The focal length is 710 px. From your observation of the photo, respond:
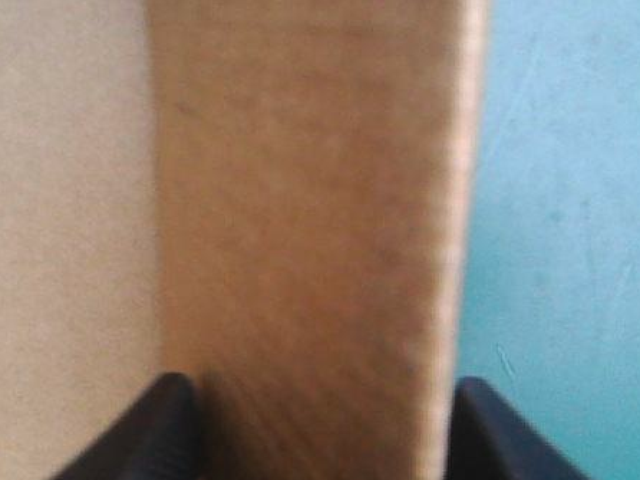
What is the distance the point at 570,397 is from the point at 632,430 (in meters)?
0.018

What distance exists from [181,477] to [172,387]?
13 mm

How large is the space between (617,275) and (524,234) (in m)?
0.024

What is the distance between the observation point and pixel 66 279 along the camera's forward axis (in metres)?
0.167

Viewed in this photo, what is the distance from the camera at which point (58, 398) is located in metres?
0.174

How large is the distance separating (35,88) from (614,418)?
0.156 m

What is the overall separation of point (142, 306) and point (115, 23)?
64 millimetres

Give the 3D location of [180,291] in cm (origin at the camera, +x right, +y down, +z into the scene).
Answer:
(-3.1, 1.1, 15.7)

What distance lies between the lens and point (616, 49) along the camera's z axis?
15.5 centimetres

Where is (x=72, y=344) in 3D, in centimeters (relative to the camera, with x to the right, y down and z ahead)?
(-5.9, 2.5, 17.0)

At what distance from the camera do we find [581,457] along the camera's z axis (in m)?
0.178

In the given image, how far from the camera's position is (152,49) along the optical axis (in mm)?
153

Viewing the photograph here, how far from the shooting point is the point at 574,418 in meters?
0.175

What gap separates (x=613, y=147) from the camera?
0.525 ft

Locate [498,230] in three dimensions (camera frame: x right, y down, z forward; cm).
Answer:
(4.1, -0.2, 16.4)

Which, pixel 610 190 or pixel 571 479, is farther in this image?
pixel 610 190

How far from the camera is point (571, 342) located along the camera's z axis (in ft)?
0.560

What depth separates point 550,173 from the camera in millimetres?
161

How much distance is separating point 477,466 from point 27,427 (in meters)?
0.122

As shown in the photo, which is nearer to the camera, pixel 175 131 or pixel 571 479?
pixel 571 479
